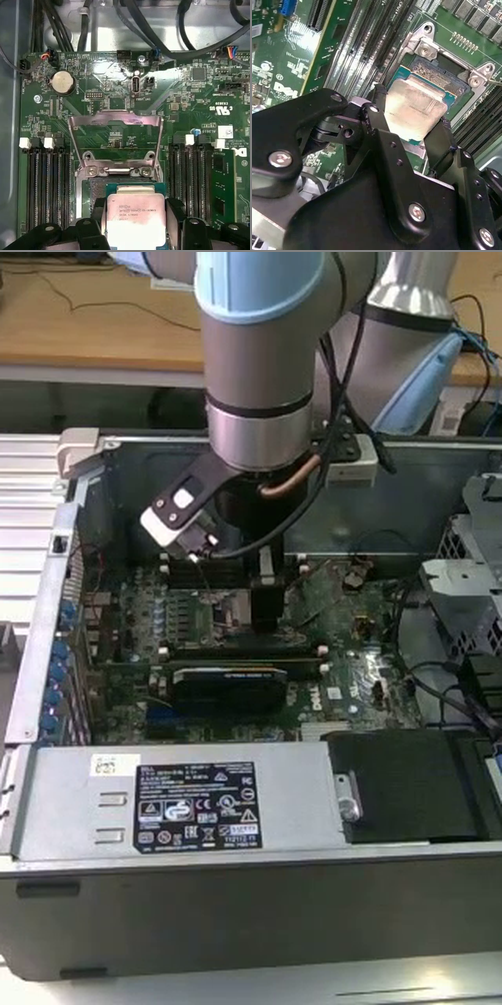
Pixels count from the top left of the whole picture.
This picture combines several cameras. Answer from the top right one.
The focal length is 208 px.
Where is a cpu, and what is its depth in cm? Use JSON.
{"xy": [416, 106], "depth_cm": 14.2}
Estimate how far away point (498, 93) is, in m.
0.17
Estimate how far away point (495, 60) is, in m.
0.15
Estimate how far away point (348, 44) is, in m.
0.15
